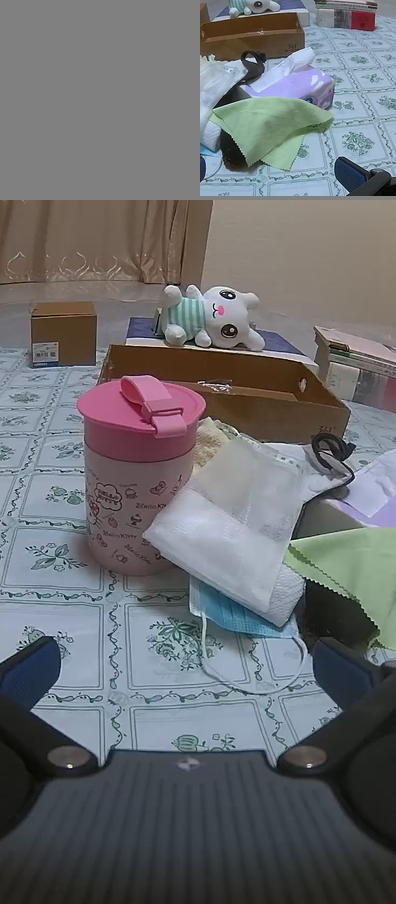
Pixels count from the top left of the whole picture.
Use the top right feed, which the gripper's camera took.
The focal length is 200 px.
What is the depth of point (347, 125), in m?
0.32
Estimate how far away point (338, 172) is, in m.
0.12
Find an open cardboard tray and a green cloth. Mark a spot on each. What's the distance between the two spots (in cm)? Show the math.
Open cardboard tray: at (244, 38), depth ≈ 47.3 cm
Green cloth: at (270, 123), depth ≈ 26.7 cm
Difference in the image plane ≈ 20.8 cm
Depth difference = 47.3 - 26.7 = 20.6 cm
Distance = sqrt(difference in the image plane^2 + depth difference^2) = sqrt(20.8^2 + 20.6^2) = 29.3 cm
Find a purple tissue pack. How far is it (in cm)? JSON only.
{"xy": [297, 86], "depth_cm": 29.5}
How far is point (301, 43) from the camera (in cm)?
47.9
